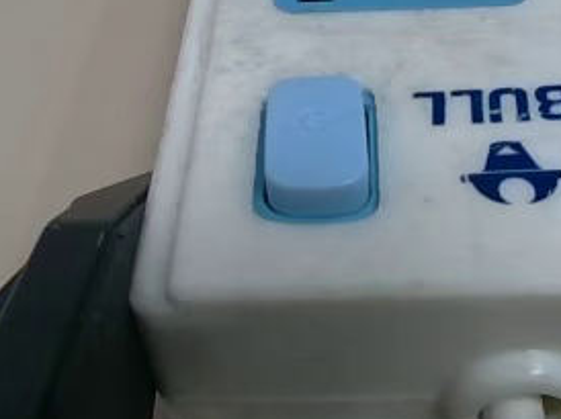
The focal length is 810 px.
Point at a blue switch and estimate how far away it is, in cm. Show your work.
Position in the image: (316, 146)
Opposite edges: (256, 149), (375, 149)
Apparent span = 375 − 256 = 119 px
Physical span ≈ 1.2 cm
Distance from the camera = focal length × physical span / apparent span = 810 × 1.2 / 119 = 8.2 cm
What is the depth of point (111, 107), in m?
0.142
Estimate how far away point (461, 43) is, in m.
0.095
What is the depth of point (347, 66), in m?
0.093
